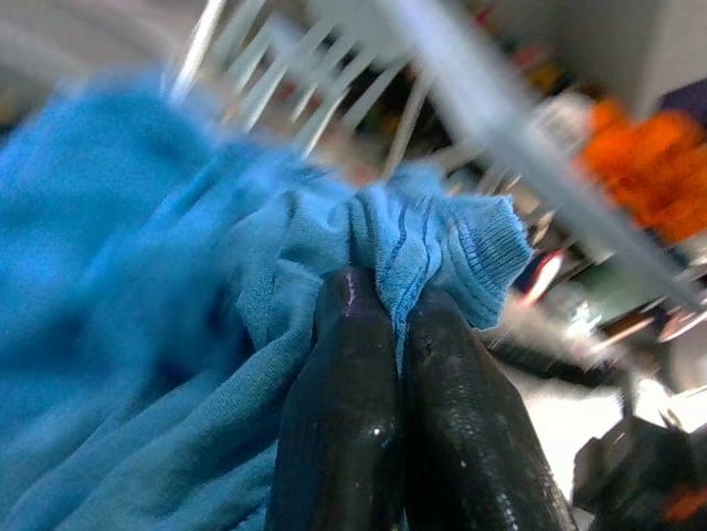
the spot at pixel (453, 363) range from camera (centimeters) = 6
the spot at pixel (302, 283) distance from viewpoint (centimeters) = 10
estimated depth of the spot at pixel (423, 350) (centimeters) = 7
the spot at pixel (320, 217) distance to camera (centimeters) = 11
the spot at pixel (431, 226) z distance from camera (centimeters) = 10
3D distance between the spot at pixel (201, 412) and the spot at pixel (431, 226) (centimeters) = 6
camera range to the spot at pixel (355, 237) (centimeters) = 10
